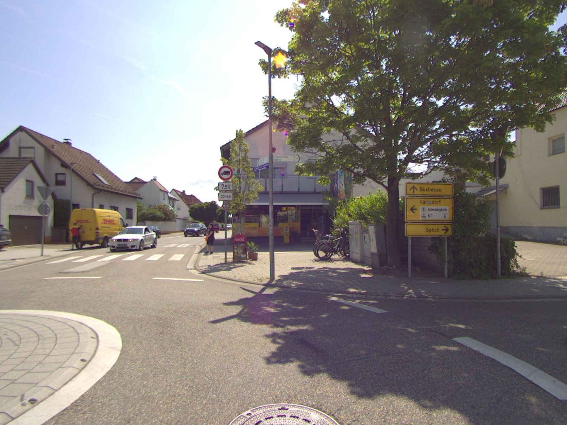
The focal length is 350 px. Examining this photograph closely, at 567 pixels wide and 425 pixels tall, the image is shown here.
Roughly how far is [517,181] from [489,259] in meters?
16.9

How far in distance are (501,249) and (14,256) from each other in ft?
64.1

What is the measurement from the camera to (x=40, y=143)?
3134cm

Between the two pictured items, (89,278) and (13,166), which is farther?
(13,166)

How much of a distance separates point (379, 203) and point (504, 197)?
1754cm

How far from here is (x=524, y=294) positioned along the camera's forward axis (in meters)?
7.43

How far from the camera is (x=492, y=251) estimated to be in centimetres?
1019

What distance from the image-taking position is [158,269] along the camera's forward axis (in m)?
11.4

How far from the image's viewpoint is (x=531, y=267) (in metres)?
11.3

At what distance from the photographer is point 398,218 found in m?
11.7

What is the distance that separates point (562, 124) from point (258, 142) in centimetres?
1845

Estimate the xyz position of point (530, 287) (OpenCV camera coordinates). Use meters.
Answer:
(5.70, 1.66, 8.12)

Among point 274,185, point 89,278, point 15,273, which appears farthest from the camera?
point 274,185

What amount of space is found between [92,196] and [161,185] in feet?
77.5

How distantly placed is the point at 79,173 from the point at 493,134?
32595 millimetres

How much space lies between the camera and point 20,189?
24896 millimetres

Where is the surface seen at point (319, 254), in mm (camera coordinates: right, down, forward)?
(1420, 1618, 14020)

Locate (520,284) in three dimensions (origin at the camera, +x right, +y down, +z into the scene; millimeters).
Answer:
(5583, 1641, 8279)

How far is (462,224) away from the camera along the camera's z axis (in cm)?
962

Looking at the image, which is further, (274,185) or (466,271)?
(274,185)

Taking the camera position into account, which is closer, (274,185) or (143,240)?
(143,240)

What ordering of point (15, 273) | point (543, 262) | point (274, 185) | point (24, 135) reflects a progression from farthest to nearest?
1. point (24, 135)
2. point (274, 185)
3. point (543, 262)
4. point (15, 273)

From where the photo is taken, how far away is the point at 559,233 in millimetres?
20459
